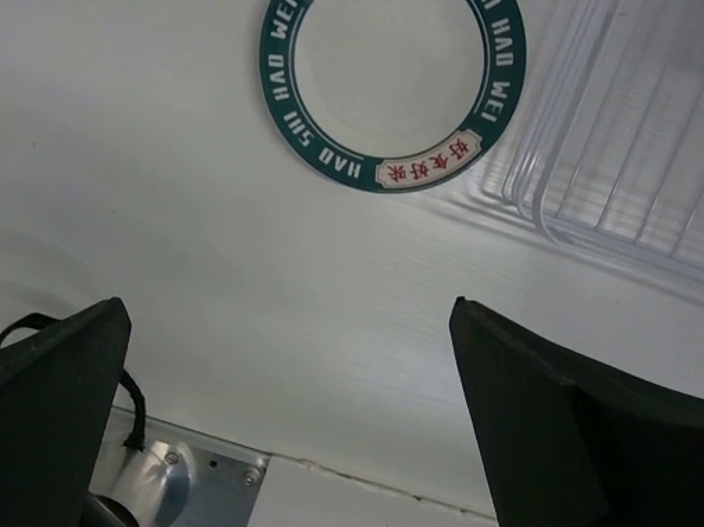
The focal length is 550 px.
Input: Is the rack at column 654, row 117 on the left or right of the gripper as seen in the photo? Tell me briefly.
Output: From what I can see, right.
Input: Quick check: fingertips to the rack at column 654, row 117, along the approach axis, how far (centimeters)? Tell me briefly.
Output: Looks like 23.7cm.
